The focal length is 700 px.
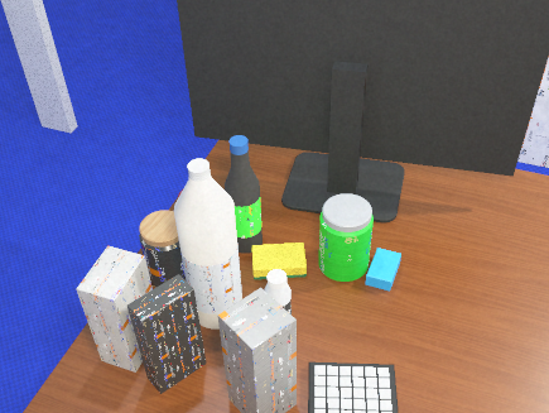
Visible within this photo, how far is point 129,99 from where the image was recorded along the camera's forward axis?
2828 millimetres

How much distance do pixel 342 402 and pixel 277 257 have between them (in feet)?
0.980

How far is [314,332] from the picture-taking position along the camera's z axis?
1.125 metres

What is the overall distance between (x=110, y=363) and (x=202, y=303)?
0.576 feet

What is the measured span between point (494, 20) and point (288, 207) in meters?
0.481

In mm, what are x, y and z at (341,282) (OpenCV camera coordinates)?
(115, 131, 1203)

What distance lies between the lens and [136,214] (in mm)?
2329

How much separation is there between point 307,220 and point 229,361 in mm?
431

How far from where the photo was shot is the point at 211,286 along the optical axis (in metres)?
1.060

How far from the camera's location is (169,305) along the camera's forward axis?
942 millimetres

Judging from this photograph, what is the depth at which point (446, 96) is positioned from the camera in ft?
3.908

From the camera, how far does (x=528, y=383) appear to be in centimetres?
104.9

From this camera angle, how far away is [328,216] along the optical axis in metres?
1.128

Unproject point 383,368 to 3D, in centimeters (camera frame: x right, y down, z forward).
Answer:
(16.5, 24.5, 105.3)

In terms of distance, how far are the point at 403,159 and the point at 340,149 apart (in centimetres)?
11.9

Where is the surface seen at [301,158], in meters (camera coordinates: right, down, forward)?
(0.053, -0.097, 1.436)

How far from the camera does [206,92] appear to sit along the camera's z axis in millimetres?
1301
